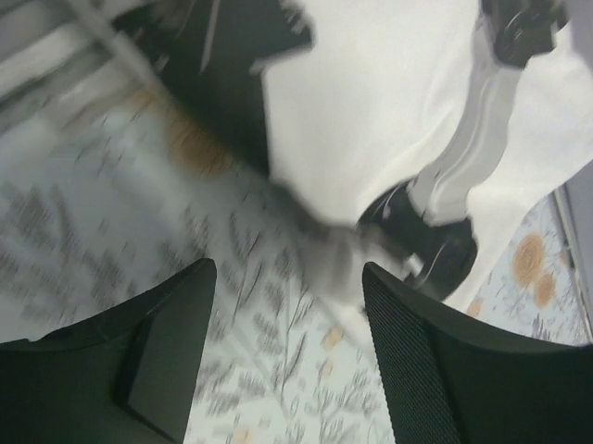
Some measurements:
Input: camera to pixel (587,281) longer than camera to pixel (15,313)?
(A) Yes (B) No
Output: (A)
Input: what is distance of pixel (252,21) to the camera
(A) 52 millimetres (B) 76 millimetres (C) 113 millimetres
Output: (C)
Input: How far into the scene is pixel (231,320), counting from the camera?
(A) 86 millimetres (B) 610 millimetres (C) 165 millimetres (D) 317 millimetres
Output: (C)
Input: Pixel (427,406) and pixel (76,170): which is further from the camera?
(A) pixel (76,170) (B) pixel (427,406)
Output: (A)
Input: For this image, is pixel (182,243) less than 260 millimetres away from the camera?
(A) Yes (B) No
Output: (A)
Input: how far away is pixel (427,406) from pixel (587,281)
(A) 344 millimetres (B) 1190 millimetres (C) 640 millimetres (D) 185 millimetres
Output: (A)
